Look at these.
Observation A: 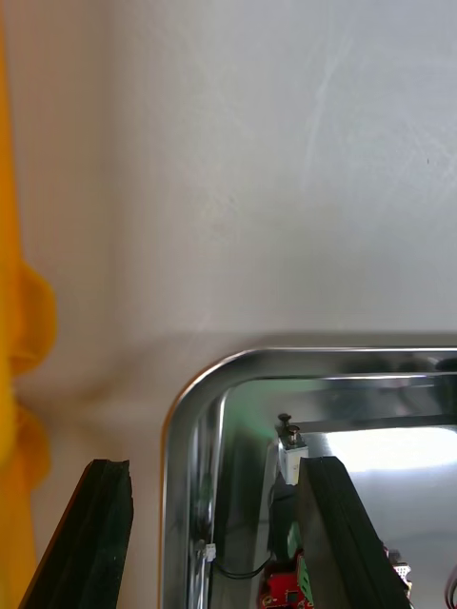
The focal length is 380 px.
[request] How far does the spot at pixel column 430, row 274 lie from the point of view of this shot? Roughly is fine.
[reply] 173 millimeters.
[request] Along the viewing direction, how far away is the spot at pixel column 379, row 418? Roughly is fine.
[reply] 190 millimeters.
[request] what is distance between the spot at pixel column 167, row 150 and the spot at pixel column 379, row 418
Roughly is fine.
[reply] 163 millimeters.
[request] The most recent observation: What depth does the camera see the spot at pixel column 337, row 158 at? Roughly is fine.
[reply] 152 millimeters.
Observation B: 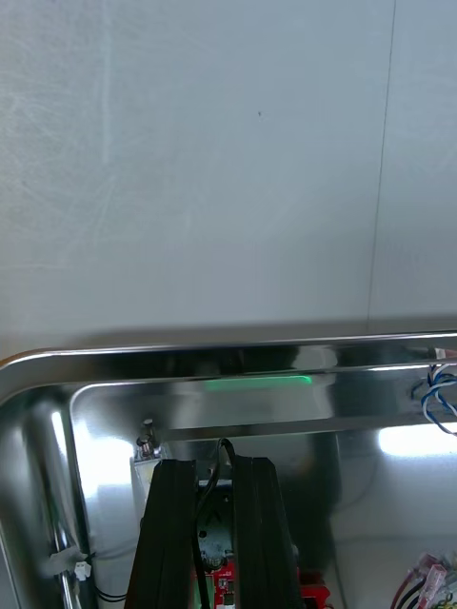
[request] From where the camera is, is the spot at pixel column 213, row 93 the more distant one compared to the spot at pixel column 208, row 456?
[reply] No.
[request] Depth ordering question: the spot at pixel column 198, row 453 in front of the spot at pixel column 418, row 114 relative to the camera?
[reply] No.
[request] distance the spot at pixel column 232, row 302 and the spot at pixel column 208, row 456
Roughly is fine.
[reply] 72 millimeters.
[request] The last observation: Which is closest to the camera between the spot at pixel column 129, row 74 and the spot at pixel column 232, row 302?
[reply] The spot at pixel column 129, row 74.
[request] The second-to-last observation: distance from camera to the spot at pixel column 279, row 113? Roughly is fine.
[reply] 144 millimeters.
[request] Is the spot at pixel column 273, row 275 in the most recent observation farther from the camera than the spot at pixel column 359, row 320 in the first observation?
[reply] No.
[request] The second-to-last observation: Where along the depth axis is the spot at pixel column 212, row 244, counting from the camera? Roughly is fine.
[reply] 154 millimeters.
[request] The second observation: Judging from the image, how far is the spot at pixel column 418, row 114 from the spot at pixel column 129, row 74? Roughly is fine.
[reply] 102 millimeters.
